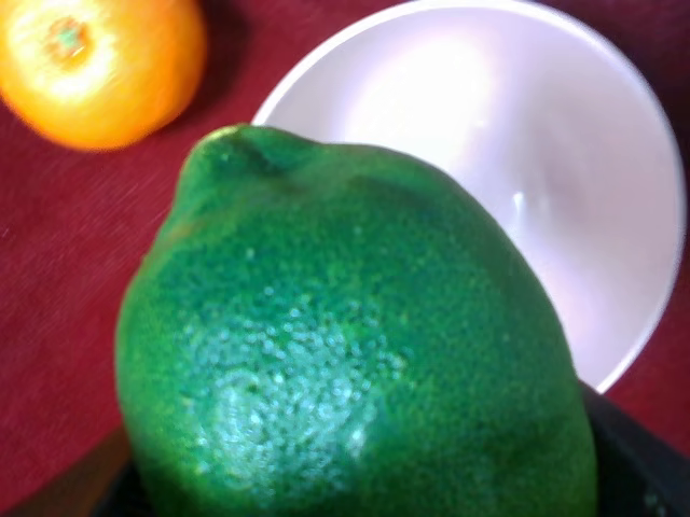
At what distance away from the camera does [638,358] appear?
0.30 metres

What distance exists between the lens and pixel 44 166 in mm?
282

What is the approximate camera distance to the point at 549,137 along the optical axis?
0.26m

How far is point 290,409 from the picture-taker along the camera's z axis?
0.07 metres

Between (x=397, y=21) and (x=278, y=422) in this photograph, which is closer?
(x=278, y=422)

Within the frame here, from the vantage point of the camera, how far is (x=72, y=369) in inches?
11.91

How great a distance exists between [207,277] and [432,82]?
0.21 metres

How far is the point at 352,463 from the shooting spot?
0.07m

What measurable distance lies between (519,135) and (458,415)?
21.8 centimetres

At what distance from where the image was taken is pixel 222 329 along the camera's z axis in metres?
0.07

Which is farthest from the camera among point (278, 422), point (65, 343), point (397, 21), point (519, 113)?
point (65, 343)

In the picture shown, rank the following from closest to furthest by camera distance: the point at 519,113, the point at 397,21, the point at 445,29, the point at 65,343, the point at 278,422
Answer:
the point at 278,422, the point at 397,21, the point at 445,29, the point at 519,113, the point at 65,343

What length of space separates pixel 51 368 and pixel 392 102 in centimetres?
19.5

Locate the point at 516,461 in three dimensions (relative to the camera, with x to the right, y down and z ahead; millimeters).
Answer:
(19, 23, 74)

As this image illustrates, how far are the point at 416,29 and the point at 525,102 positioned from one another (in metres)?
0.06

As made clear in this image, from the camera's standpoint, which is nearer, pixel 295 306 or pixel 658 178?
pixel 295 306

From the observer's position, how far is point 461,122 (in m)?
0.27

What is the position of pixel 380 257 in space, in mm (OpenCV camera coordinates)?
(4, 0, 73)

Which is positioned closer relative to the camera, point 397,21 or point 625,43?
point 397,21

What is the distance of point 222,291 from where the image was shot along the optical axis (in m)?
0.07

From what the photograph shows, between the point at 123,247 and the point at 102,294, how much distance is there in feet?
0.08

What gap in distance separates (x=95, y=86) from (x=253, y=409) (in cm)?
19.5

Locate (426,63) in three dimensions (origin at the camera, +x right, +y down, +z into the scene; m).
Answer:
(0.033, -0.076, 0.259)
